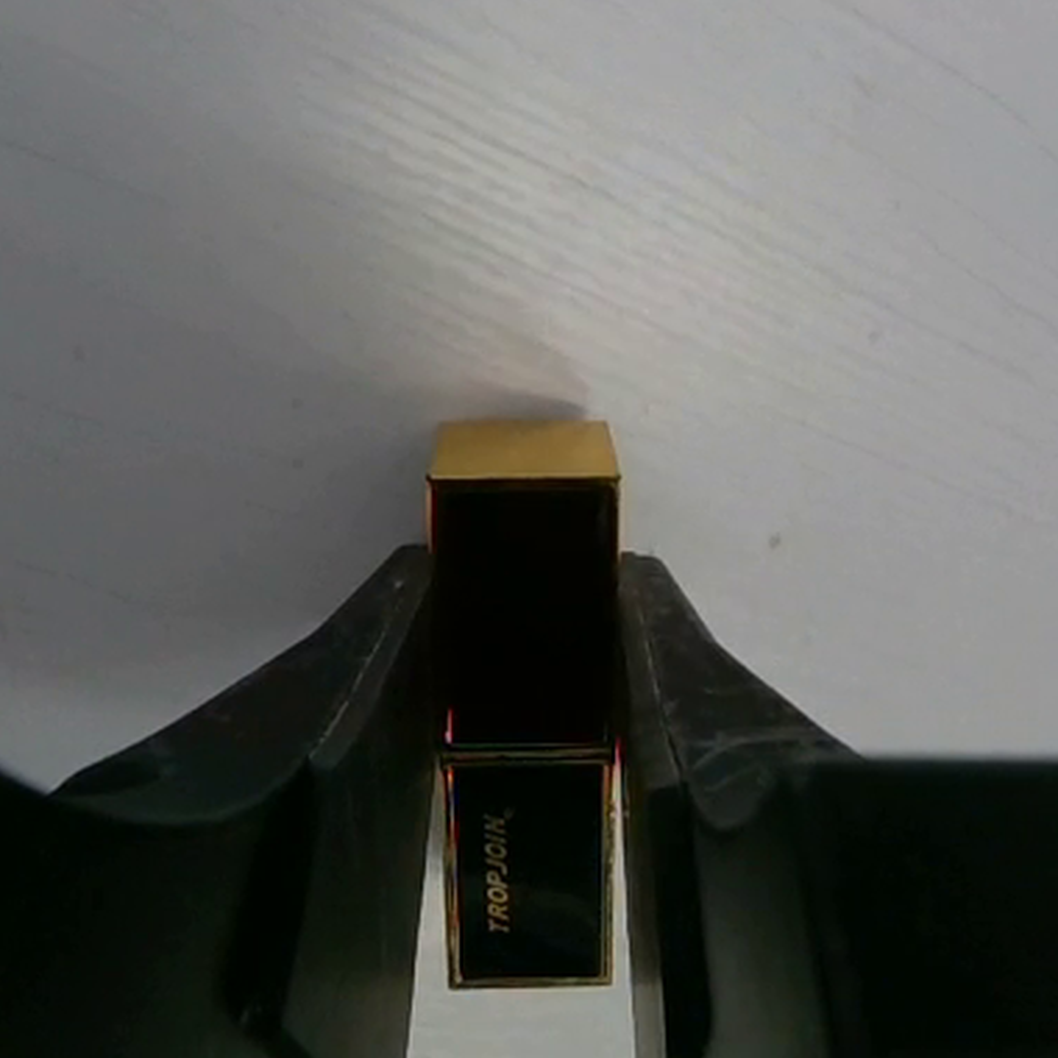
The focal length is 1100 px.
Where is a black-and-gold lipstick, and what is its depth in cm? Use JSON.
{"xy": [530, 833], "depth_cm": 13.9}
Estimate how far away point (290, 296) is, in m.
0.134
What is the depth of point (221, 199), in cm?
12.9
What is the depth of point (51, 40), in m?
0.119
